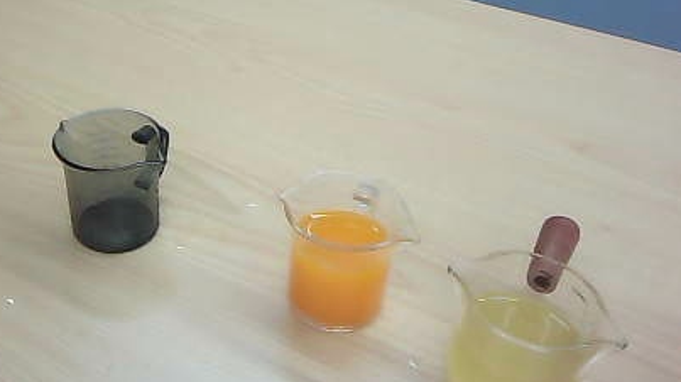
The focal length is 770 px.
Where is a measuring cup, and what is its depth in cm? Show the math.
Location: (112, 151)
Opposite edges: (110, 109), (110, 252)
Size in the image = 252 - 109 = 143 px
Actual size ~ 8.1 cm
Distance from the camera = focal length * actual size / size in the image = 770 * 8.1 / 143 = 43.6 cm
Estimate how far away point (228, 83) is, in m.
0.584
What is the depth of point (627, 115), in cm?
56.8
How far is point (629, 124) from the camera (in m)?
0.560
